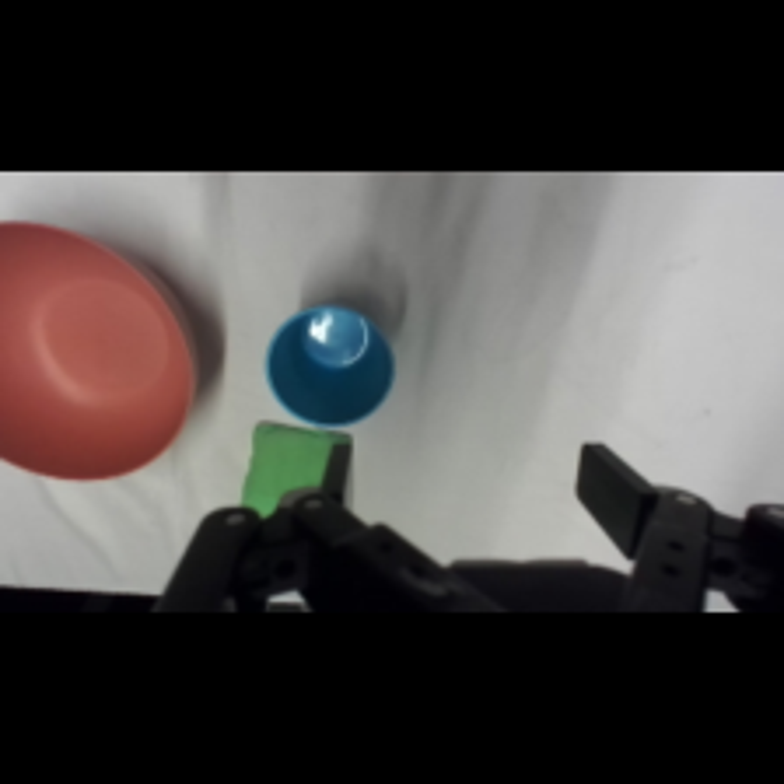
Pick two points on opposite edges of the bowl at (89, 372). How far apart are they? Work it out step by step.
Real span: about 16.1 cm
Edges: (97, 477), (98, 246)
Span in pixels = sqrt((98 - 97)^2 + (477 - 246)^2) = 231 px
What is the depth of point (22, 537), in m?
0.384
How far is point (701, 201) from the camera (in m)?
0.316
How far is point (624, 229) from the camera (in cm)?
31.9
